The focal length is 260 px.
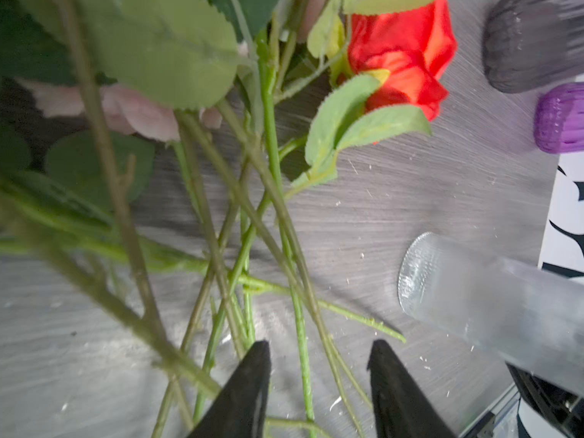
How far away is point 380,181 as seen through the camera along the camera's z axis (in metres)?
0.217

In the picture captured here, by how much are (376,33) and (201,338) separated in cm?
18.6

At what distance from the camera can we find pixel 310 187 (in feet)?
0.592

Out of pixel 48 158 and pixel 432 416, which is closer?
pixel 432 416

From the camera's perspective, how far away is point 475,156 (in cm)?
29.8

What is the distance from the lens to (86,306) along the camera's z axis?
129 mm

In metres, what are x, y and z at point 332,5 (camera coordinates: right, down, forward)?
(0.016, -0.080, 0.098)

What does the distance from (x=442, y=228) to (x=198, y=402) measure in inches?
10.98

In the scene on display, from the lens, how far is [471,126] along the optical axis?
0.927 feet

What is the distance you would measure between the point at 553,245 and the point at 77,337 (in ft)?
2.757

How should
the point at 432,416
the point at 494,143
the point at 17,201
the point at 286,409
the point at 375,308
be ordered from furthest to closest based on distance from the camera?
the point at 494,143 > the point at 375,308 > the point at 286,409 > the point at 17,201 > the point at 432,416

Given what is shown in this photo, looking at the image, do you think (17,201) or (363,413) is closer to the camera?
(17,201)

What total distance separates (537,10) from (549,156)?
1.236 feet

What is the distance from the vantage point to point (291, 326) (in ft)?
0.629

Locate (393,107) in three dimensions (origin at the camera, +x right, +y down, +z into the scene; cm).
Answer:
(5.3, -5.4, 12.6)

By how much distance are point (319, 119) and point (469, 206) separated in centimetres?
29.0

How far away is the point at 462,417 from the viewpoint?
0.410m

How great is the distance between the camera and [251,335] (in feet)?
0.540

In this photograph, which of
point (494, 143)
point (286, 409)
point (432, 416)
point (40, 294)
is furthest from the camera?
point (494, 143)

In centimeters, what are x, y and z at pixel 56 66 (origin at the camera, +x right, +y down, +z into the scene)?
(-6.3, -3.8, 7.4)

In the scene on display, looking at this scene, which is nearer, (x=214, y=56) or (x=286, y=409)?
(x=214, y=56)

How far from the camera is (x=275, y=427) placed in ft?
0.653

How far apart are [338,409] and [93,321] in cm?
20.8
